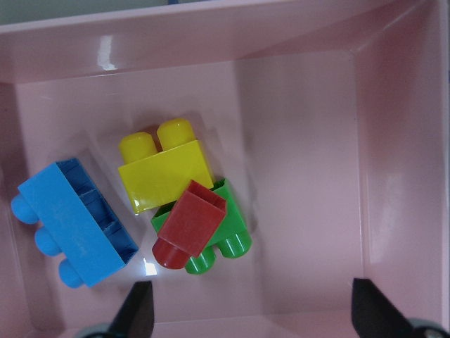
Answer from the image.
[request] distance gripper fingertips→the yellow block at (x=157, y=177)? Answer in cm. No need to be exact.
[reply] approximately 11 centimeters
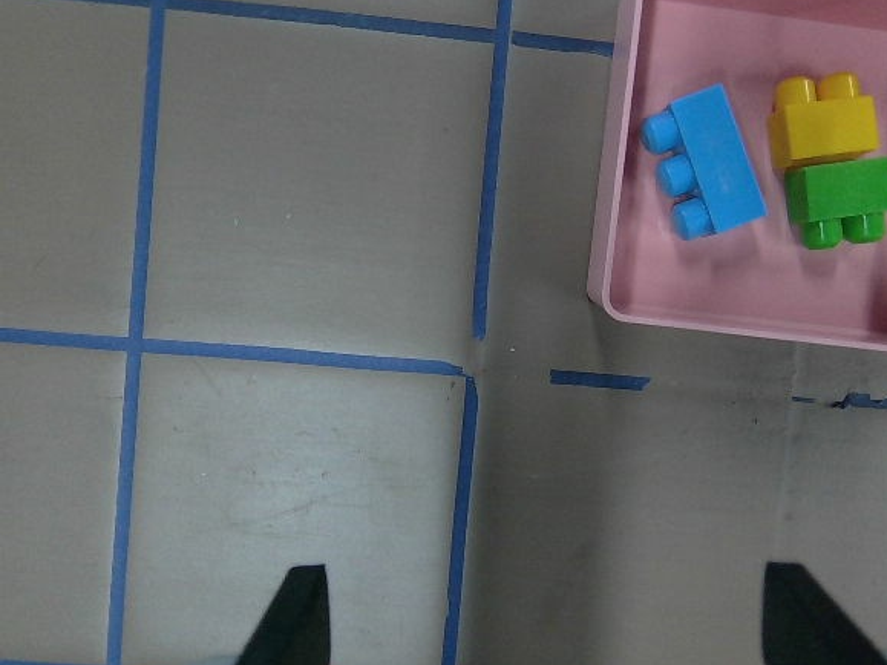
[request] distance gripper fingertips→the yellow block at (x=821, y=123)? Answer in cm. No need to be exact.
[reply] approximately 43 centimeters
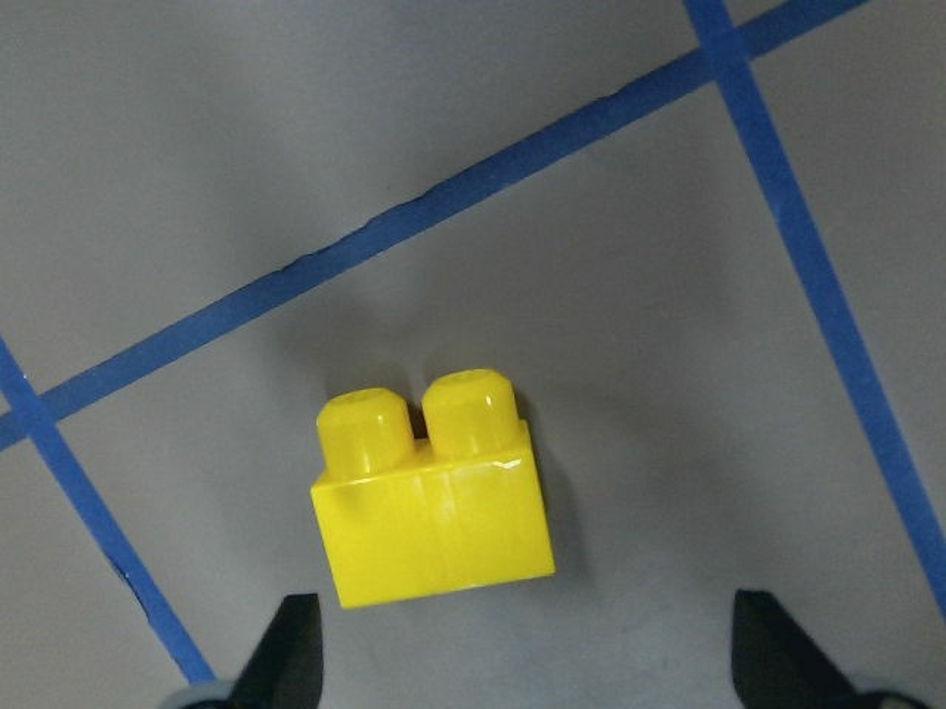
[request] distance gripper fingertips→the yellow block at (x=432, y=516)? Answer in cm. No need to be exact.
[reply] approximately 4 centimeters
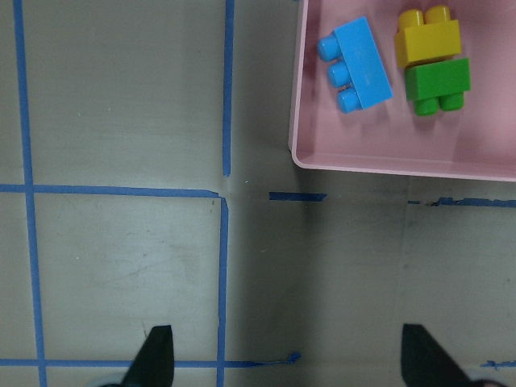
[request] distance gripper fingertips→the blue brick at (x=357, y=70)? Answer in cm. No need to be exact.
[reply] approximately 34 centimeters
